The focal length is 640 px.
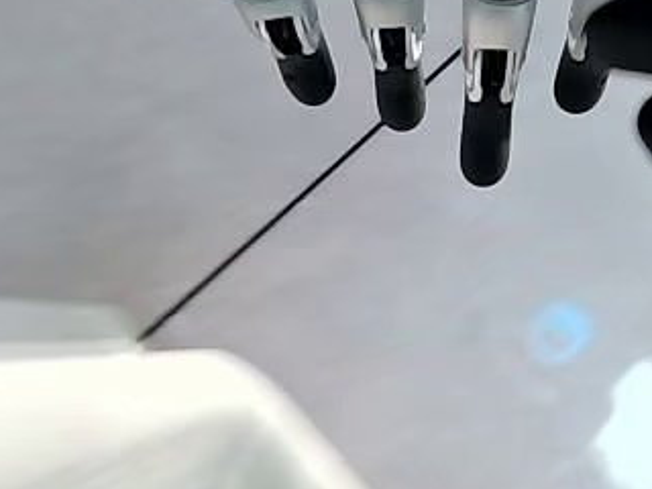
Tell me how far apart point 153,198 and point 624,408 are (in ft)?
1.33

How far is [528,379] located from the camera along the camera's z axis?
0.48 m

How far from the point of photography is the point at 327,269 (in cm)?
51.4

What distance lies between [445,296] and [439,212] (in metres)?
0.07

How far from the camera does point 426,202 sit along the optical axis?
0.51m

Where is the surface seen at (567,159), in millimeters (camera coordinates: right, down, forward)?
(198, -69, 494)

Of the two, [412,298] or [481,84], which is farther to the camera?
[412,298]

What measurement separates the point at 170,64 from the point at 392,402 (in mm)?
331

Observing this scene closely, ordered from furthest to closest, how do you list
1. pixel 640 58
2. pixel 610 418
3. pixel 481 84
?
1. pixel 610 418
2. pixel 481 84
3. pixel 640 58

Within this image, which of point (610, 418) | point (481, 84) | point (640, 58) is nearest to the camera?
point (640, 58)

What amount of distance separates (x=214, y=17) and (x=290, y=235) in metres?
0.20

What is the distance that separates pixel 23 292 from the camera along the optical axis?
546mm

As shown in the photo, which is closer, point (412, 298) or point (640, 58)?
point (640, 58)

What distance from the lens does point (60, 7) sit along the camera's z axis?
58.0 cm

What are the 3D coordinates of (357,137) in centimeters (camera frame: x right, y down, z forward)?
(2.6, -8.8, 52.6)

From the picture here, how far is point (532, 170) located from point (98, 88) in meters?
0.36

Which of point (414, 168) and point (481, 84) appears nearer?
point (481, 84)

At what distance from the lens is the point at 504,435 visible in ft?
1.57

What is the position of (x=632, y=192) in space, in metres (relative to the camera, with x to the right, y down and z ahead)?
(0.249, -0.041, 0.480)

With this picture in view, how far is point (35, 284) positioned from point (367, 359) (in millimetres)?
259

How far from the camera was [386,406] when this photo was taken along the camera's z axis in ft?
1.62

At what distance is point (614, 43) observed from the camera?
0.06m

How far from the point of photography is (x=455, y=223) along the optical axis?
504 millimetres
